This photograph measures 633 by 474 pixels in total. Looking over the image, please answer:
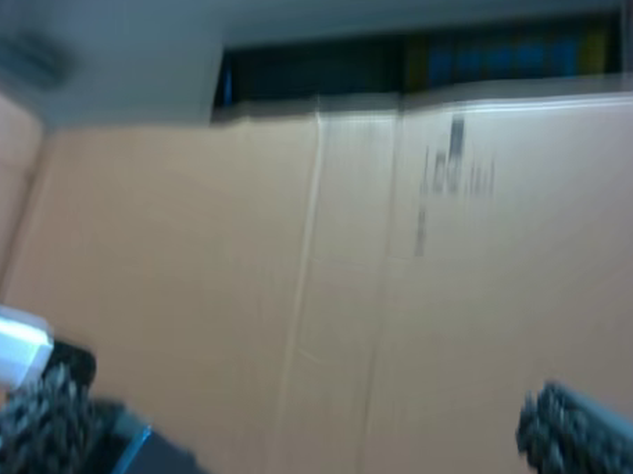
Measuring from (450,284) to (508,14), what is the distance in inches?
93.44

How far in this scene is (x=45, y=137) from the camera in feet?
3.514

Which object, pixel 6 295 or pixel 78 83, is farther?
pixel 78 83

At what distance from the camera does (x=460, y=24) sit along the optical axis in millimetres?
2560

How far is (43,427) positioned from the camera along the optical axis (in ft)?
0.258

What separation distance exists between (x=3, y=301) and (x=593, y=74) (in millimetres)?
2611

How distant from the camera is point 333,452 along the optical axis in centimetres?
66.2

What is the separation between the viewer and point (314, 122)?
32.08 inches

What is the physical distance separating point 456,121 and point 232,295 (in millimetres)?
473

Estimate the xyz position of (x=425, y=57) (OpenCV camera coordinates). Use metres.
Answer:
(0.630, -1.040, 2.601)

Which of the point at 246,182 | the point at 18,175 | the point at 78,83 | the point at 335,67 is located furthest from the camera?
the point at 78,83

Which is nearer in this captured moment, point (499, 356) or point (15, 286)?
point (499, 356)

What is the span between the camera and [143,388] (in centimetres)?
79.6

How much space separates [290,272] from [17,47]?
9.536 feet

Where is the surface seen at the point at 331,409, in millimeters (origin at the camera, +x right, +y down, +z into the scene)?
(22, 261, 679)

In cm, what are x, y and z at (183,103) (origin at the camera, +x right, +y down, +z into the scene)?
(-89.9, -90.9, 305.5)

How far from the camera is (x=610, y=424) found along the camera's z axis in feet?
0.239

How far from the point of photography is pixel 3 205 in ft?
3.386

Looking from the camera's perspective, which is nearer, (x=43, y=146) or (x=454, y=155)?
(x=454, y=155)

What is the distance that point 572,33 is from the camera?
231.2 cm

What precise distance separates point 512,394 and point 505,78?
2.229m

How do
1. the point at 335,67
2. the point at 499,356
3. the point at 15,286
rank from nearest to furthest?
1. the point at 499,356
2. the point at 15,286
3. the point at 335,67

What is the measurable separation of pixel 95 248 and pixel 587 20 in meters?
2.575
